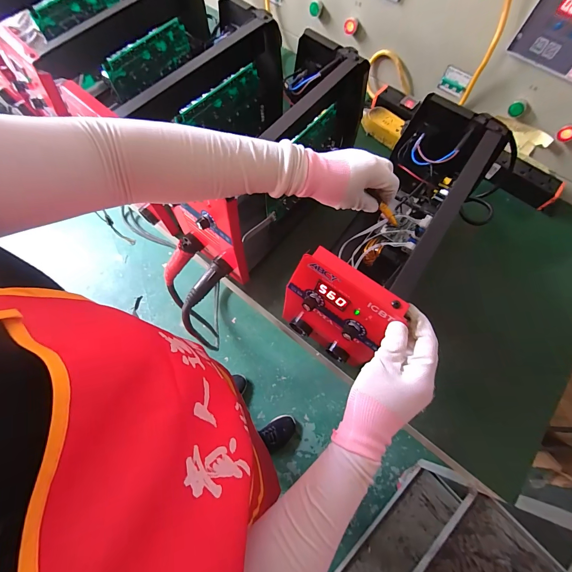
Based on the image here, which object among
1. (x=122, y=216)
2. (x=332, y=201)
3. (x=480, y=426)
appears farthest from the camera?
(x=122, y=216)

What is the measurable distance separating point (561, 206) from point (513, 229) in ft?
0.379

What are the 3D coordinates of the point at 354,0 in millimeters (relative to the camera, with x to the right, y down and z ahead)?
(151, -631, 650)

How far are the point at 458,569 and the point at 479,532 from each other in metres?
0.097

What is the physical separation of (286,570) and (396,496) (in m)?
1.023

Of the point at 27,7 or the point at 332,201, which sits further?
the point at 27,7

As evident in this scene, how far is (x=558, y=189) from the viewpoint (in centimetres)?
59.9

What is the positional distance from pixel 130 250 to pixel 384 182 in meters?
1.499

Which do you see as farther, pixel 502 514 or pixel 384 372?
pixel 502 514

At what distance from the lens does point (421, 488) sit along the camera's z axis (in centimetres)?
103.7

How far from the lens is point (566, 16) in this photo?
0.492 m

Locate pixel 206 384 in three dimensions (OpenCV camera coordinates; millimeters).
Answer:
(-77, 97, 287)

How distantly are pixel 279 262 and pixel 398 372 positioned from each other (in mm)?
339

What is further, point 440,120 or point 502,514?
point 502,514

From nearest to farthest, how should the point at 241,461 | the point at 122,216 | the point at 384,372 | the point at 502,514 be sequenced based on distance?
1. the point at 241,461
2. the point at 384,372
3. the point at 502,514
4. the point at 122,216

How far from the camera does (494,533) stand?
716 mm

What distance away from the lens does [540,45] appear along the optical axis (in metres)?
0.529

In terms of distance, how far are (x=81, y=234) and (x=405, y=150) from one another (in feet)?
5.451

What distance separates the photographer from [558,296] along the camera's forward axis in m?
0.769

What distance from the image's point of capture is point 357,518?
3.588ft

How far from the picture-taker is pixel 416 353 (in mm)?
292

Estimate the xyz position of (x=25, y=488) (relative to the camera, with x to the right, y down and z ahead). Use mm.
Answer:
(-120, 93, 135)

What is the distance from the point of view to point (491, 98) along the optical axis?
2.020 feet
